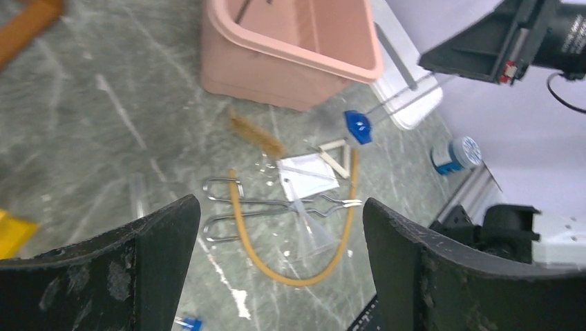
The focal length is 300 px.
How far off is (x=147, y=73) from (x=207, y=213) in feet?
0.617

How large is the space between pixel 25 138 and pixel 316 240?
13.63 inches

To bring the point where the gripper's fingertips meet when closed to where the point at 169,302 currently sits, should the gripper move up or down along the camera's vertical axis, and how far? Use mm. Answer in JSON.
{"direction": "down", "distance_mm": 35}

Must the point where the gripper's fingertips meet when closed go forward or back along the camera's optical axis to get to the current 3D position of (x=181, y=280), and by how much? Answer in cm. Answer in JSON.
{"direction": "back", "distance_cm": 2.3}

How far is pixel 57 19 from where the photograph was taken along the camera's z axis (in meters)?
0.330

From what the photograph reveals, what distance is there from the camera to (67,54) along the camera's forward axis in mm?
325

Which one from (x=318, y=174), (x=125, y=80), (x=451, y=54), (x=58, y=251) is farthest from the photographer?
(x=318, y=174)

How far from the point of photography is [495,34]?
29.0 cm

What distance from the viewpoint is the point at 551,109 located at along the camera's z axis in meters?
0.588

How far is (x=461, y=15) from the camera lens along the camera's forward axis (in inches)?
24.54

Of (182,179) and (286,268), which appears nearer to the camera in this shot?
(182,179)

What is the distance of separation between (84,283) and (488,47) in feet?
1.196

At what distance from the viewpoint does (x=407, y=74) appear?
64.2 centimetres

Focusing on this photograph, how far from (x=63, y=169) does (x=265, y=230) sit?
226mm

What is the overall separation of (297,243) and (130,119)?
25.5 centimetres

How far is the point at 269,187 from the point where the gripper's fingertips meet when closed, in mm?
256

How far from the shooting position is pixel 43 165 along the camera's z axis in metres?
0.285

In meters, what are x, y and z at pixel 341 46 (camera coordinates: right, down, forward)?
(0.071, -0.175, 0.430)

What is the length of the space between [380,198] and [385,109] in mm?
190

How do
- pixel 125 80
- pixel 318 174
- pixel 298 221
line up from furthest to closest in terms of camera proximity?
pixel 318 174, pixel 298 221, pixel 125 80

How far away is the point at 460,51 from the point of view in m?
0.311

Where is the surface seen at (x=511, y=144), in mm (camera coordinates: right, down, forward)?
(494, -52, 667)

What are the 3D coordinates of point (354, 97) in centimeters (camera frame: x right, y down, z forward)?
(11.5, -12.9, 55.2)

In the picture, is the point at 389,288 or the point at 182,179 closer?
the point at 389,288

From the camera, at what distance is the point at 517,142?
656mm

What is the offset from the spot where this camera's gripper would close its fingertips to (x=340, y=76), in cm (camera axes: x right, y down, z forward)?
(6.0, -12.1, 18.7)

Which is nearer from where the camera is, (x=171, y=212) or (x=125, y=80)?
(x=171, y=212)
